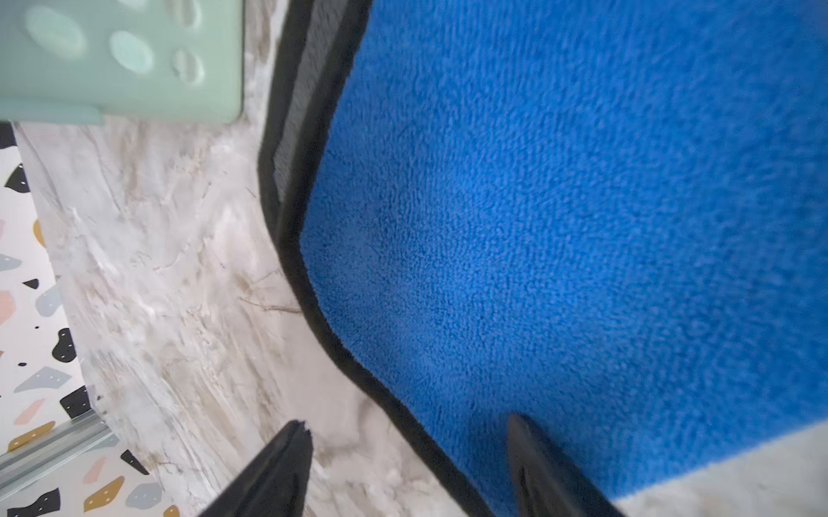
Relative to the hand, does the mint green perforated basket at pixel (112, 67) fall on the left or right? Left, judging by the image.
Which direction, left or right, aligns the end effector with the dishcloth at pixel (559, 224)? I'm going with right.
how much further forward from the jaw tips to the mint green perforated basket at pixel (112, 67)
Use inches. I'd say 1 inch.
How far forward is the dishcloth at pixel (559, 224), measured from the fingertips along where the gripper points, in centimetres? Approx. 1 centimetre.
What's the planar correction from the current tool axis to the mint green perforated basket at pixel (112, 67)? Move 7.8 cm to the left and 9.7 cm up.
